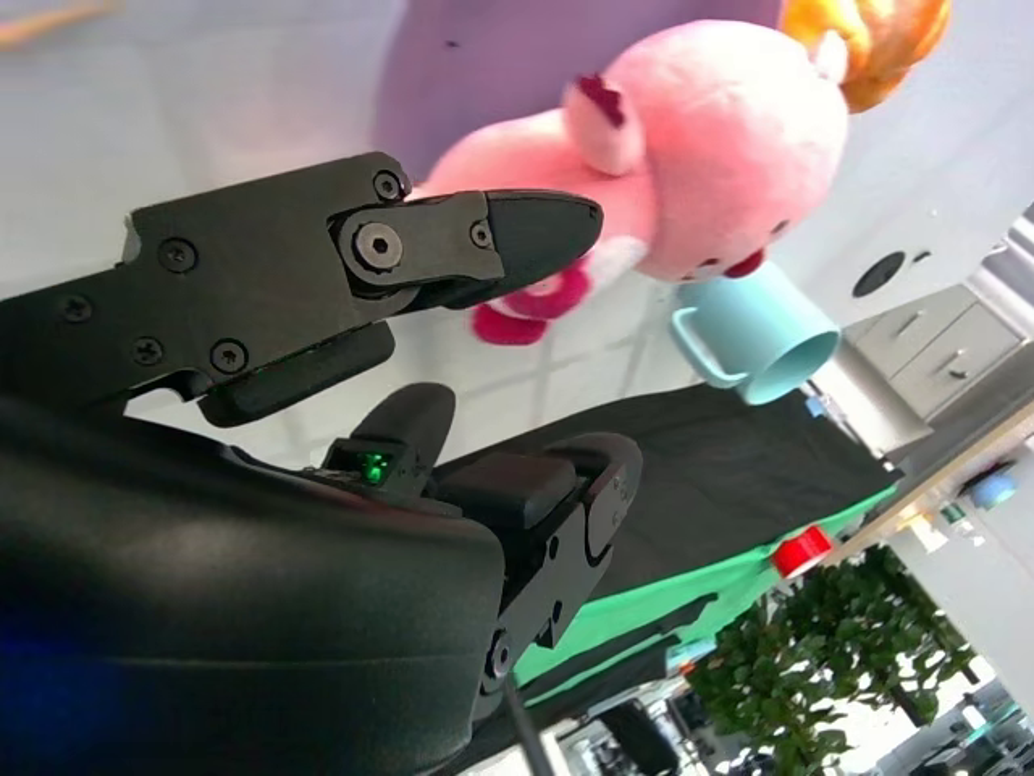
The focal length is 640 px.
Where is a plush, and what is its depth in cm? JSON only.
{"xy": [705, 141], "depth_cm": 21.7}
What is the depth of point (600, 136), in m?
0.20
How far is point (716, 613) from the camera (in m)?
1.16
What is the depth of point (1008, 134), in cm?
50.0
